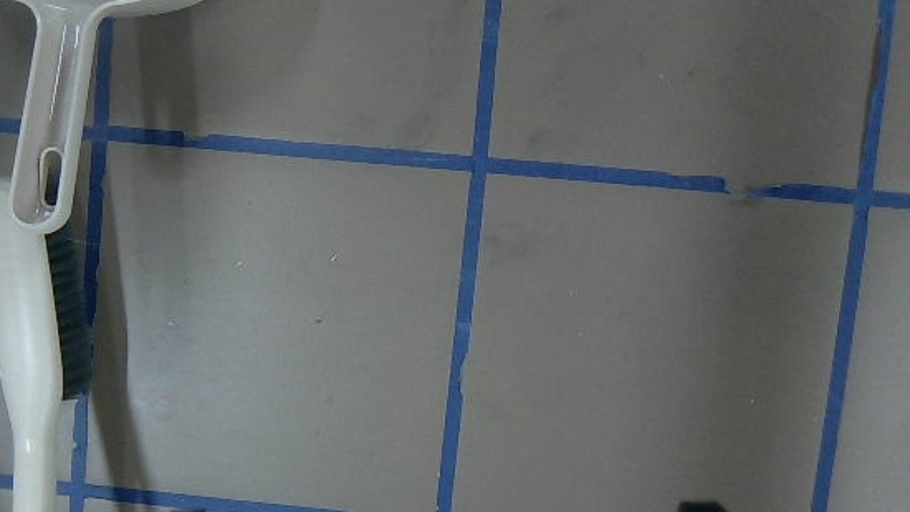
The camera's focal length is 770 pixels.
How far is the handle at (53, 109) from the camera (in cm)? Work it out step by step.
Physical span ≈ 12.5 cm
Endpoints: (36, 231), (68, 10)
Apparent span = √((68 − 36)² + (231 − 10)²) = 223 px
Depth = focal length × physical span ÷ apparent span = 770 × 12.5 ÷ 223 = 43.2 cm
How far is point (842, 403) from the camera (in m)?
0.483
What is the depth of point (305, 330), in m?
0.498
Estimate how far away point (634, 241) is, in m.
0.483
